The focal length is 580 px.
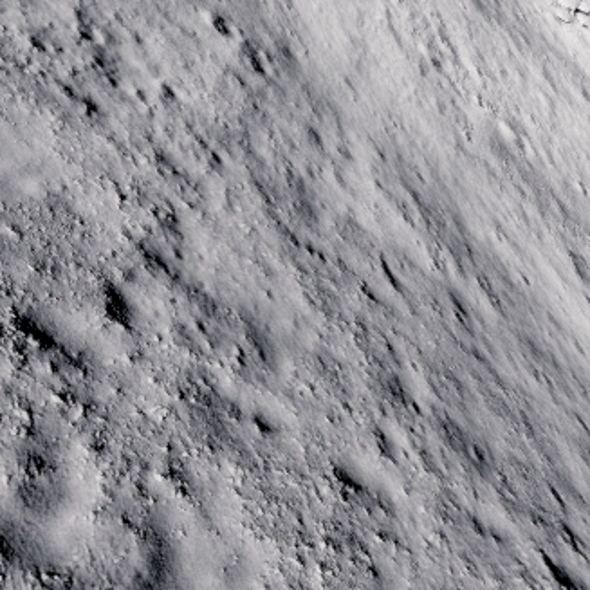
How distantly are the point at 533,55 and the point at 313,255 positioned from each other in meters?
25.8

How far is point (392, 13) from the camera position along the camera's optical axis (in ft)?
72.5

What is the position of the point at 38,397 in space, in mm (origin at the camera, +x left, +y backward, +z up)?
(2515, -6381, -1056)

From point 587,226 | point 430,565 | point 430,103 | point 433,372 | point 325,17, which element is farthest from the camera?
point 587,226

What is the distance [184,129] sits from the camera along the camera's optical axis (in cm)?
1102

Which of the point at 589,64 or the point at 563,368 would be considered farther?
the point at 589,64

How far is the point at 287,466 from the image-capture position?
734cm

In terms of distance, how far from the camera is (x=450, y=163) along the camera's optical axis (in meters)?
17.7

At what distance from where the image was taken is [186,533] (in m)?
6.15

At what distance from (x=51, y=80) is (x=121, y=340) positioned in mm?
4818

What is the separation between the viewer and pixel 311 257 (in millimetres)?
10653

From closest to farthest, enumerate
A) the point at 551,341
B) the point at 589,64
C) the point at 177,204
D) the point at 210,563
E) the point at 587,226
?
the point at 210,563
the point at 177,204
the point at 551,341
the point at 587,226
the point at 589,64

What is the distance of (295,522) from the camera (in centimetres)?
684

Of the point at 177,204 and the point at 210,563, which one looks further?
the point at 177,204

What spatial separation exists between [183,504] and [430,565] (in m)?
3.42

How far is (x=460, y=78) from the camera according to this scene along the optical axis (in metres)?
22.7

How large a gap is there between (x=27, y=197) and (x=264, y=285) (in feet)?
10.9

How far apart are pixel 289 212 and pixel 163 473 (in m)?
6.04

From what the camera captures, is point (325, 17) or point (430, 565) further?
point (325, 17)

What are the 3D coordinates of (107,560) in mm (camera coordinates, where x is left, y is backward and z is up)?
(1677, -5628, -2455)

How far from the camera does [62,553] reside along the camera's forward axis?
5.50m

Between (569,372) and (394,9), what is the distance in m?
16.0

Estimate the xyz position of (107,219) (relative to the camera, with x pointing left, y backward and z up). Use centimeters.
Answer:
(248, -859, 102)
